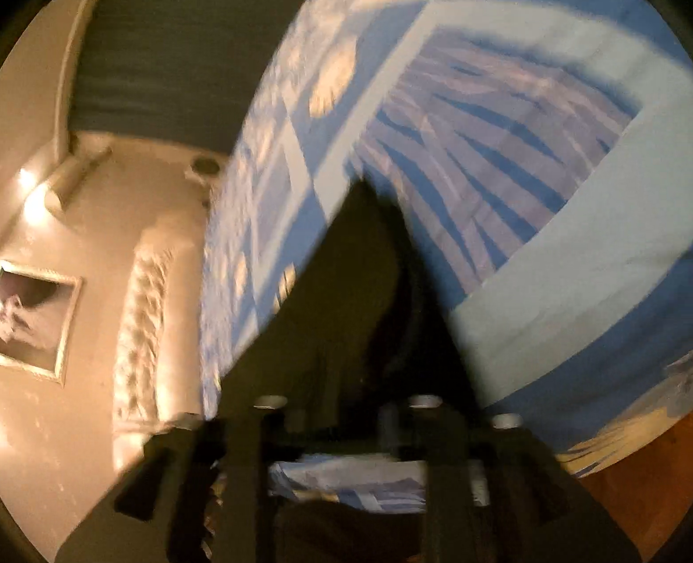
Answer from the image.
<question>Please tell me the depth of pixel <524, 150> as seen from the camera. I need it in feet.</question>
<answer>0.3 feet</answer>
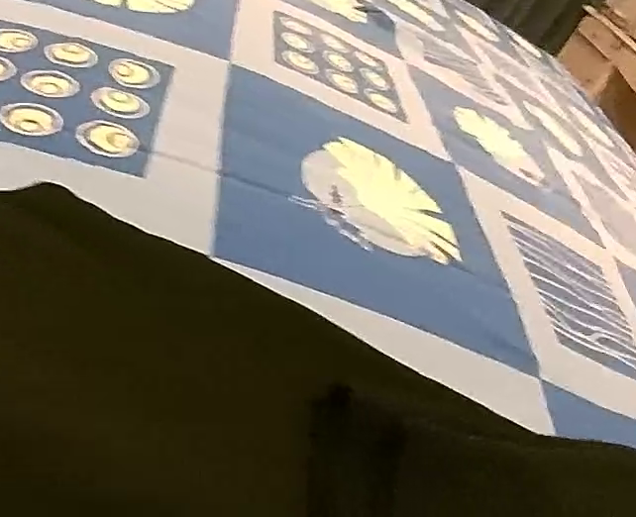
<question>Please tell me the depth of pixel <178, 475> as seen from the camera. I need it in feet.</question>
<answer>0.6 feet</answer>
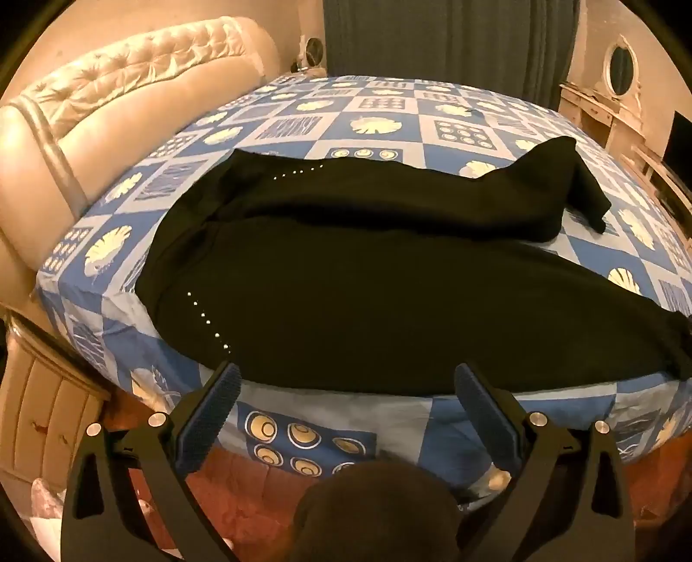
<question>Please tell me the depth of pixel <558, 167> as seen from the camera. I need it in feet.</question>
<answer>0.8 feet</answer>
